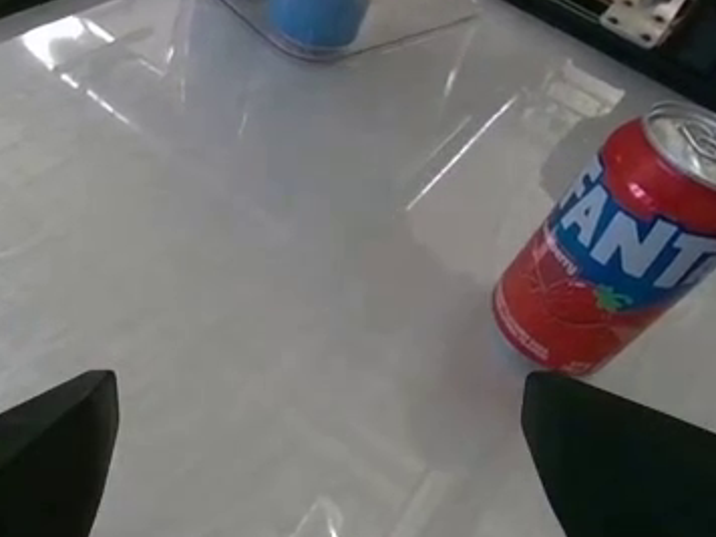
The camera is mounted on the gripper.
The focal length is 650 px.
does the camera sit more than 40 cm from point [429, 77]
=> Yes.
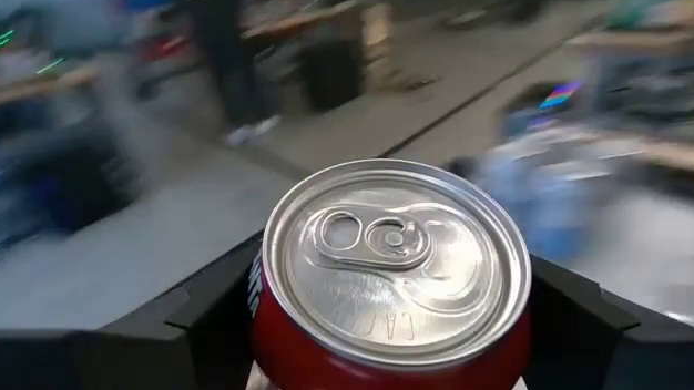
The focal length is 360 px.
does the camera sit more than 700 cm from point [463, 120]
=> No.
